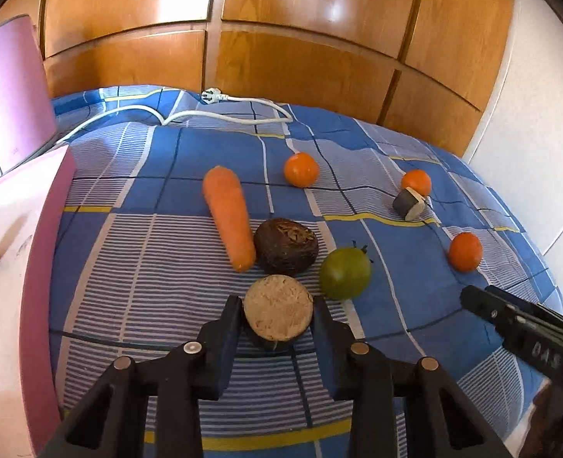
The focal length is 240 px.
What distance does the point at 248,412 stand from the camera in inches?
3.30

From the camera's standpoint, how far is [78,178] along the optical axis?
0.17 meters

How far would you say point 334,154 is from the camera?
0.959ft

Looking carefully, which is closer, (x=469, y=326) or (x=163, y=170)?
(x=469, y=326)

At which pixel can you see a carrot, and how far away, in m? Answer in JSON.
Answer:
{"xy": [228, 214], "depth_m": 0.152}

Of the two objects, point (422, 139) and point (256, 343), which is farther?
point (422, 139)

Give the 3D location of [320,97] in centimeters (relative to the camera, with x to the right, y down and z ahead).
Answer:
(8.0, -26.8, 42.7)

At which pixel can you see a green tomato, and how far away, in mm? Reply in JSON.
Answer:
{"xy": [345, 273], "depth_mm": 130}

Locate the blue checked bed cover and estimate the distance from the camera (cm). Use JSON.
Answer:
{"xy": [161, 249], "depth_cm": 14.2}

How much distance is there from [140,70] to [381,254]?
1.573ft

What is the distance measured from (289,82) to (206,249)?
38.8 cm

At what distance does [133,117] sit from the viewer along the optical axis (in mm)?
279

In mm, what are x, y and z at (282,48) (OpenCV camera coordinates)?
(5, -330, 343)

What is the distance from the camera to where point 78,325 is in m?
0.09

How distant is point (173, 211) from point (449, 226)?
299 millimetres

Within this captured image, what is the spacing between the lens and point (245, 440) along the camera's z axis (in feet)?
0.24

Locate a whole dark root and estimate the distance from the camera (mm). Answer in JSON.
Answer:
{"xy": [286, 246], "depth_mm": 142}

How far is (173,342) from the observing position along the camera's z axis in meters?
0.10

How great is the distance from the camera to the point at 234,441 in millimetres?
72

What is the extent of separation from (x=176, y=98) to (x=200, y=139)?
0.548 feet

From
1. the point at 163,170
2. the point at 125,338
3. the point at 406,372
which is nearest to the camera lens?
the point at 406,372
